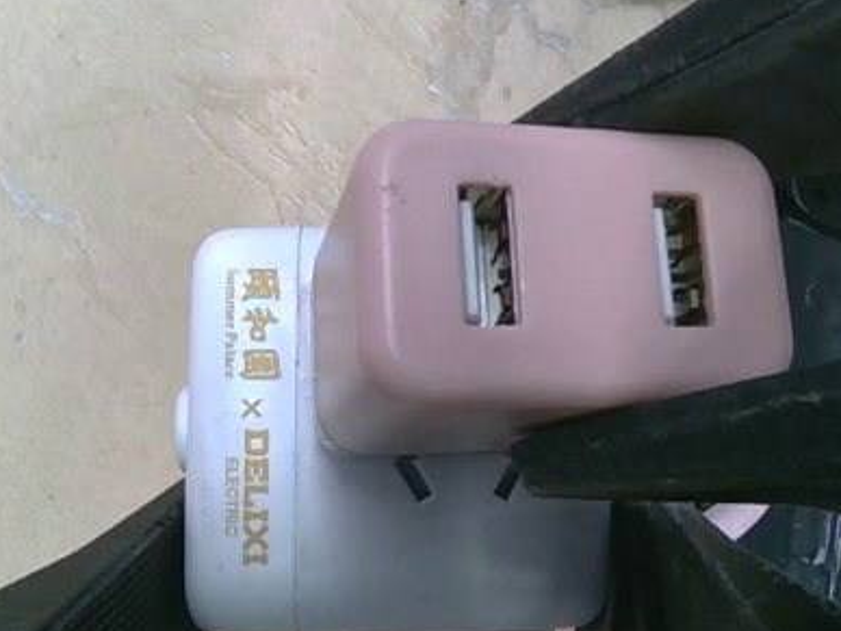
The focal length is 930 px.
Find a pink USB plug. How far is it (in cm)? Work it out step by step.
Position in the image: (551, 265)
Edge pixels: (545, 128), (555, 416)
Span in pixels = sqrt((555 - 545)^2 + (416 - 128)^2) = 288 px
Physical span ≈ 2.6 cm
Depth = focal length * physical span / span in pixels = 930 * 2.6 / 288 = 8.4 cm
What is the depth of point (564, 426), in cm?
9.0
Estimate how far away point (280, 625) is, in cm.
12.0
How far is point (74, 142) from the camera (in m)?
0.253
